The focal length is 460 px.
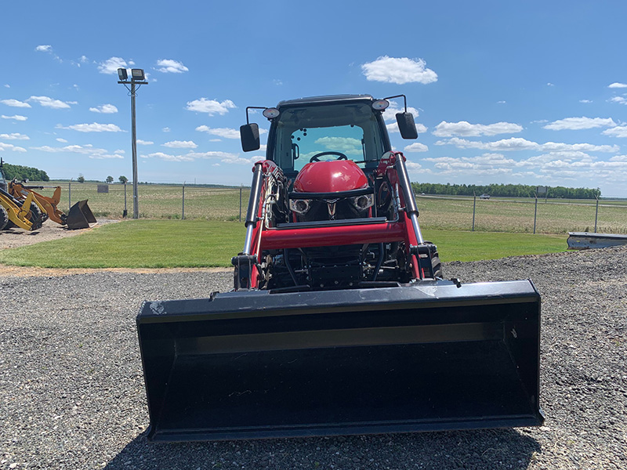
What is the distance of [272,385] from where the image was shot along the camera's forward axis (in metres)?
2.86

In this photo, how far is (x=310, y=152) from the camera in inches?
227

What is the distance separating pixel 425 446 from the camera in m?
2.64

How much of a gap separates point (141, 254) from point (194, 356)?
9148mm

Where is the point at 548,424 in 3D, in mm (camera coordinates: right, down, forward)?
(1470, 1186, 2863)

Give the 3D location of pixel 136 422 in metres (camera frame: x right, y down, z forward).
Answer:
(-1.18, 1.26, 3.06)

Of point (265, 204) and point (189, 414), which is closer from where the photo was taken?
point (189, 414)

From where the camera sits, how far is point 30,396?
3.46 m

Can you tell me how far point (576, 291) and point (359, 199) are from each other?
3848 millimetres

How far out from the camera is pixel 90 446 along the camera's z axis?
2.75 m

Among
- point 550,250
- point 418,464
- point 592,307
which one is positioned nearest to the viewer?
point 418,464

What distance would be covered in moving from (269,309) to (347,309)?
428 millimetres

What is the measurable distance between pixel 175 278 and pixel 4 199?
431 inches

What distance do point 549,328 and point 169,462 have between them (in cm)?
386

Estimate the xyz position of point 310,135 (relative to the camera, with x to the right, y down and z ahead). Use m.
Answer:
(-0.03, -1.25, 5.74)

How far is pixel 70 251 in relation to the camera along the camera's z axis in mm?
11719

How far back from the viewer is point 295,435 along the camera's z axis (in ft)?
8.46

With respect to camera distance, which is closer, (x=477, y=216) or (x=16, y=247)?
(x=16, y=247)

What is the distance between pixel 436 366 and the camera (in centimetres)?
286

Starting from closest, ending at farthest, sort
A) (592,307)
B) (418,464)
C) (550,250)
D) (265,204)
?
1. (418,464)
2. (265,204)
3. (592,307)
4. (550,250)

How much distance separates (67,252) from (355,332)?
1088 cm

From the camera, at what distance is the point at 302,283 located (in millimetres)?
4363

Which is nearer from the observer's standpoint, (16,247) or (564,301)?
(564,301)
